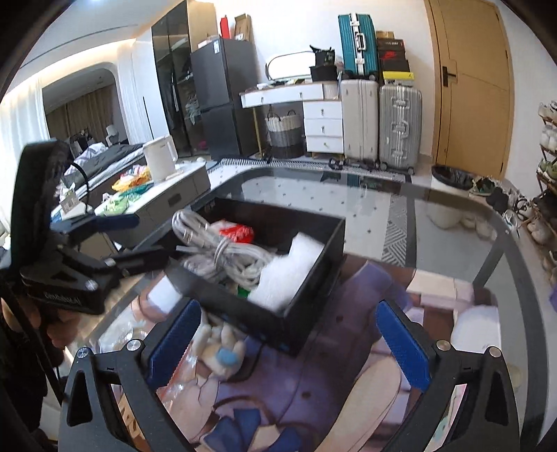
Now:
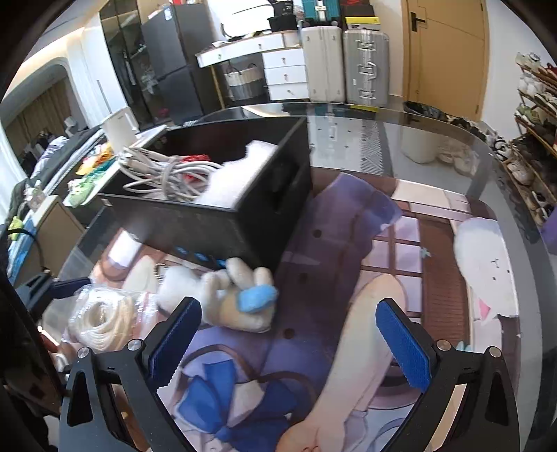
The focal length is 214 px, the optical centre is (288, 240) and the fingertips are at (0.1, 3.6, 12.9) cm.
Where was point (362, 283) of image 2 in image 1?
[368, 363]
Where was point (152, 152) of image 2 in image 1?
[205, 221]
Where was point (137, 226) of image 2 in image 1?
[181, 280]
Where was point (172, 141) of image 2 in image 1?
[219, 206]
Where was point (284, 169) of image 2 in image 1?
[322, 267]
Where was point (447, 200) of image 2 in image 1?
[455, 290]
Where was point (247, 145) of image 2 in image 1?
[293, 238]
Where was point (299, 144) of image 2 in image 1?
[337, 245]
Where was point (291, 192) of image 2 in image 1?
[324, 287]
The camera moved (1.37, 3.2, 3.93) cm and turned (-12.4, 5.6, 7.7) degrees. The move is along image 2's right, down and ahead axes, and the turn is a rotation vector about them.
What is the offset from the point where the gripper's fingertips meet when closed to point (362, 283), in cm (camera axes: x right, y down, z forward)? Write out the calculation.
Same point in image 1: (368, 363)
Lens distortion: too large to triangulate
Estimated depth ~ 14.0 cm
Right of the camera ~ 5.1 cm
Down from the camera ~ 3.0 cm
From the fingertips = (right, down, depth) - fingertips = (5.1, 3.0, 14.0) - (0.1, 3.6, 12.9) = (5.0, -0.6, 1.1) cm
If I closed now, would that point be between the fingertips? maybe
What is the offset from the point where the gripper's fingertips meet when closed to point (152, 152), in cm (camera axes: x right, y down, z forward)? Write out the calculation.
Same point in image 1: (205, 221)
Lens distortion: too large to triangulate
Estimated depth ~ 14.8 cm
Right of the camera ~ -12.0 cm
Down from the camera ~ -7.8 cm
From the fingertips = (right, down, depth) - fingertips = (-12.0, -7.8, 14.8) - (0.1, 3.6, 12.9) = (-12.1, -11.4, 1.9) cm
If I closed now, would that point be between the fingertips? no
